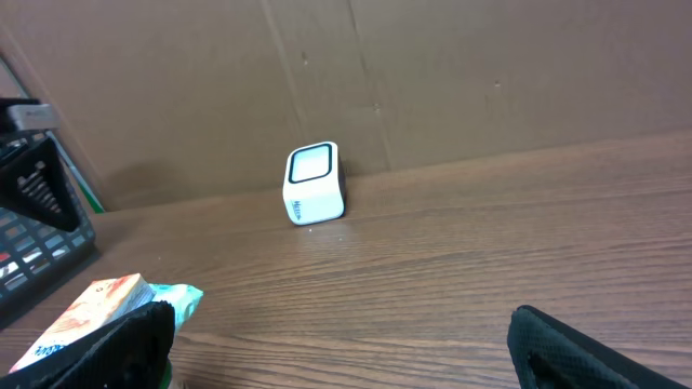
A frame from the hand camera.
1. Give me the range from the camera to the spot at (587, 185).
It's about 0.436 m away.
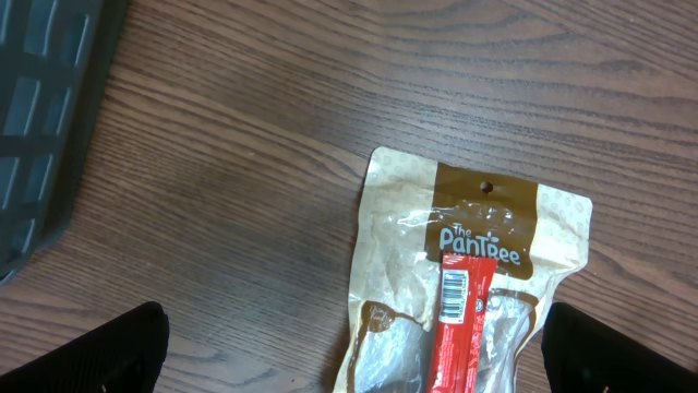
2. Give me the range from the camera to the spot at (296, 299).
It's about 0.244 m away.
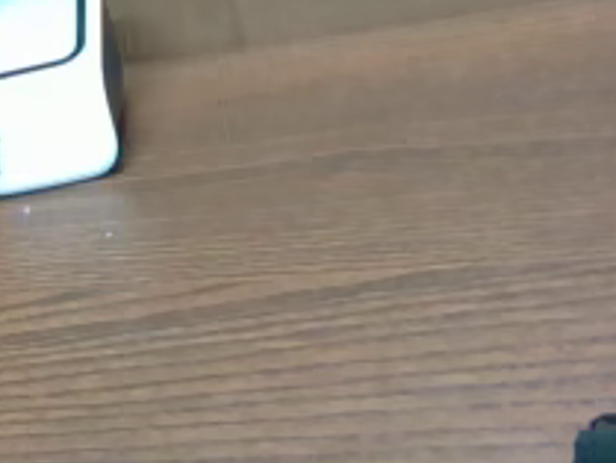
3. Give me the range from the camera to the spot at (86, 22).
It's about 0.530 m away.
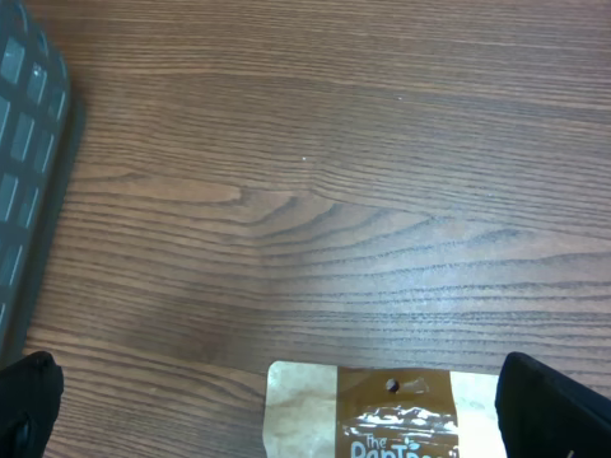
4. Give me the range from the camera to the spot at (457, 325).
It's about 0.270 m away.
